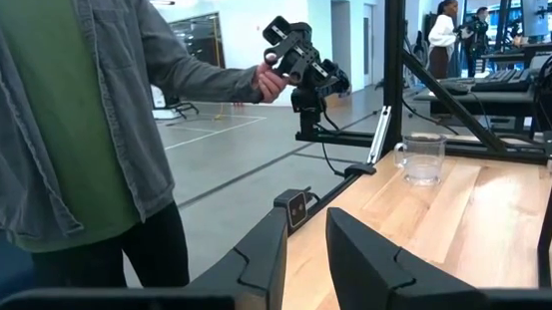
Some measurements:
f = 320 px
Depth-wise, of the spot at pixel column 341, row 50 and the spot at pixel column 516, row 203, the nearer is the spot at pixel column 516, row 203.
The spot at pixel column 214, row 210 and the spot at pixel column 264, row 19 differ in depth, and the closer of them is the spot at pixel column 214, row 210.
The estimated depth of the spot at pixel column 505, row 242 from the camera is 15.8 in.
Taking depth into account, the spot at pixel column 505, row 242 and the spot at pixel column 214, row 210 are 79.8 in apart.
